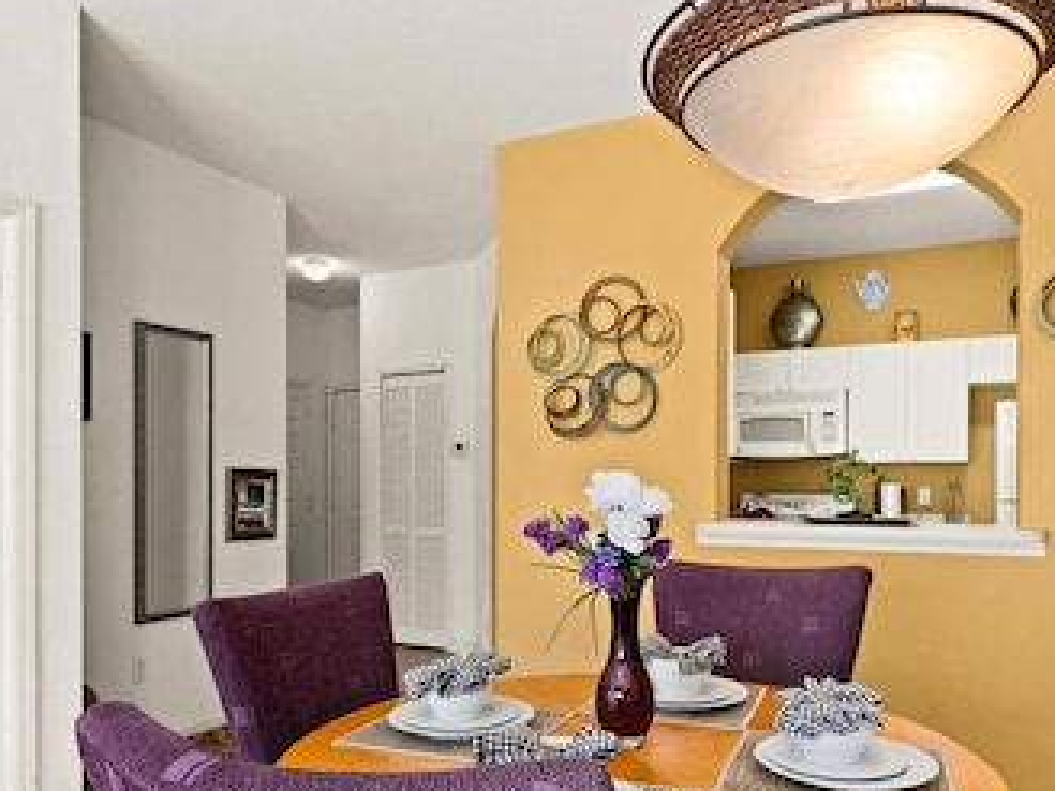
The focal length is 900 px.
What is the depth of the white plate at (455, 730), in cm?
163.8
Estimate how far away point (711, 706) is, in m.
1.73
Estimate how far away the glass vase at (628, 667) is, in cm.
156.8
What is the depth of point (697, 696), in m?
1.78
